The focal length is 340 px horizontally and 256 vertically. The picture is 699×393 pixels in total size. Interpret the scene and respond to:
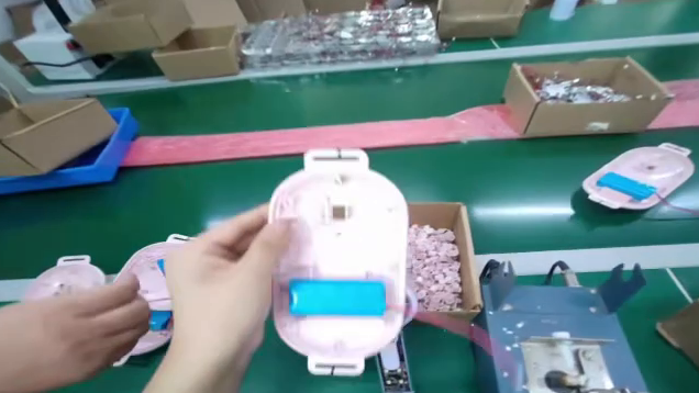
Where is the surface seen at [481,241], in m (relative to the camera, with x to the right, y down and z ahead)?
(0.570, 0.254, 1.450)

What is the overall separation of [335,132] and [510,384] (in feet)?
1.844

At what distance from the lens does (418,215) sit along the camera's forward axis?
44.6 cm

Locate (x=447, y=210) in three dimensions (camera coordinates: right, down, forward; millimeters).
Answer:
(124, 24, 437)

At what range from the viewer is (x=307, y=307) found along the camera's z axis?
226mm

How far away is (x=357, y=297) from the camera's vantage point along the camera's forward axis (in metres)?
0.223

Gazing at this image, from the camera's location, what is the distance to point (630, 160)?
53.9cm

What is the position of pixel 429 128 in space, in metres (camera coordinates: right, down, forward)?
(0.142, -0.153, 0.659)

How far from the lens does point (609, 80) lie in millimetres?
687

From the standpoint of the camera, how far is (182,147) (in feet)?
2.198

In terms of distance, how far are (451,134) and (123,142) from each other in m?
0.588

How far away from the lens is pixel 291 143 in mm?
657

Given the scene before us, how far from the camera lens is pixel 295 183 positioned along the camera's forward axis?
23.7 centimetres

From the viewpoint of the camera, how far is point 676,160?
514 millimetres

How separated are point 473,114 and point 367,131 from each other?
197 millimetres
